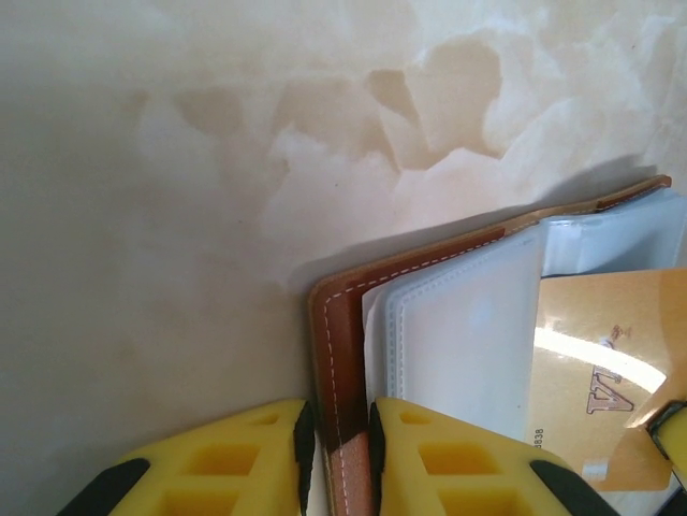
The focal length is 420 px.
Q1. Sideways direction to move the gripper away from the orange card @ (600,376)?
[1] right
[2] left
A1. 2

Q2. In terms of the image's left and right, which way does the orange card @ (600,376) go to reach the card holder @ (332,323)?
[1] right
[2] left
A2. 2

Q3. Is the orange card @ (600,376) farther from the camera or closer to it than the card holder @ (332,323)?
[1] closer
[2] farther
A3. 2

